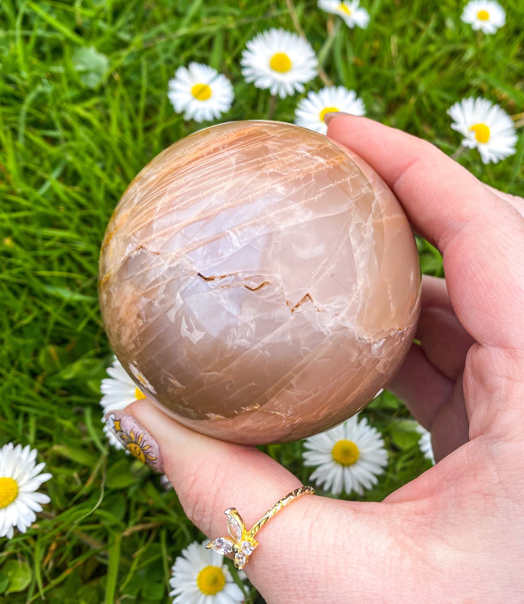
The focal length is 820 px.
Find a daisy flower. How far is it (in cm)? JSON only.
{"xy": [117, 396], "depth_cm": 22.0}
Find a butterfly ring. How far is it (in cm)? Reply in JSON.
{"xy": [248, 536], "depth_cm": 17.1}
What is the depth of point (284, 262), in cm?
16.5
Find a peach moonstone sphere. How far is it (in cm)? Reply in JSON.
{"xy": [258, 283], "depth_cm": 16.4}
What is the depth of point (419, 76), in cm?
29.1
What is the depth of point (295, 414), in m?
0.171
